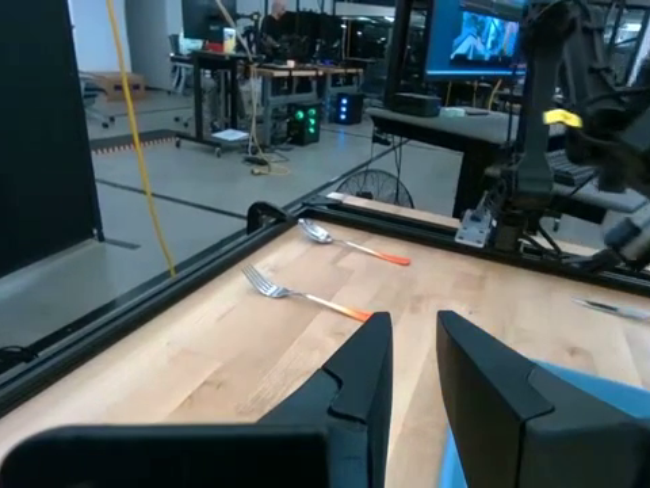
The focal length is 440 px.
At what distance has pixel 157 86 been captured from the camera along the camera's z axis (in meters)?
6.026

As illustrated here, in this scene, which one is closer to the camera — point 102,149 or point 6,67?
point 6,67

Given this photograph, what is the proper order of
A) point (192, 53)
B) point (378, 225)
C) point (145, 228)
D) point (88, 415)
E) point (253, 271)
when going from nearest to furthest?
point (88, 415), point (253, 271), point (378, 225), point (145, 228), point (192, 53)

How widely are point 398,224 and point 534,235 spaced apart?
0.257 m

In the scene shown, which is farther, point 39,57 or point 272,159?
point 272,159

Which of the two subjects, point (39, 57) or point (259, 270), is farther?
point (39, 57)

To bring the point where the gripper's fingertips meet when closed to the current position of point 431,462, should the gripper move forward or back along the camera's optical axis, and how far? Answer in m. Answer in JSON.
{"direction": "forward", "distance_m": 0.253}

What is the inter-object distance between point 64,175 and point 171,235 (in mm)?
704

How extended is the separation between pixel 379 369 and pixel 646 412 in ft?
1.610

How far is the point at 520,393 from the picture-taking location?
0.062 meters

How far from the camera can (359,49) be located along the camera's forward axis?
5.556m

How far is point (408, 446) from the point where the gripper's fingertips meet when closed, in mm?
317

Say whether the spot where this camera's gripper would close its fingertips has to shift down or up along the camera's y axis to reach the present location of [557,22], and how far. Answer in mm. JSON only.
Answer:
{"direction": "up", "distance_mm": 326}

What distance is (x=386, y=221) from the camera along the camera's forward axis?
2.819ft

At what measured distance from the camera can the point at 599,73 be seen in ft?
1.686

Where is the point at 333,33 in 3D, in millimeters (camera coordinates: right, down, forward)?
(117, -2539, 5311)

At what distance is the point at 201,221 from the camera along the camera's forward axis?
10.918 feet

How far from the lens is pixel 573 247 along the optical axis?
2.611 feet

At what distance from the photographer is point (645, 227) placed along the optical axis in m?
0.391

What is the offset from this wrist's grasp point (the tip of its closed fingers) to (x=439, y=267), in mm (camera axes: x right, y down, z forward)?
(169, 19, 604)

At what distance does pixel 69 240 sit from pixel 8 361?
1.475 meters

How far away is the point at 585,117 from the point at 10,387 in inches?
25.15

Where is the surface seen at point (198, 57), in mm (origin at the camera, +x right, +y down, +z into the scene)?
(-1338, -1989, 4843)

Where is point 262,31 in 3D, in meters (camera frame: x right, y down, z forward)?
(-0.674, -2.312, 4.882)

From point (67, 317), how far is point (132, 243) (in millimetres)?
851

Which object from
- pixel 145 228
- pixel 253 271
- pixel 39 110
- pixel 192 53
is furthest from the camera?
pixel 192 53

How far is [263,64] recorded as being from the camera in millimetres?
4966
